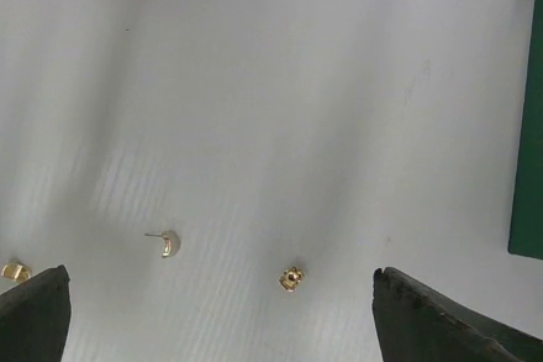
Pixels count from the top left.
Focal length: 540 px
- Hey, the gripper's getting a bit close to the small gold knot at (x=291, y=279) — which way should it scoot sideways to back off?
- Left
- If the gripper moves 0.1 m straight forward, do its fingertips undershoot the position level with the small gold knot at (x=291, y=279)?
- No
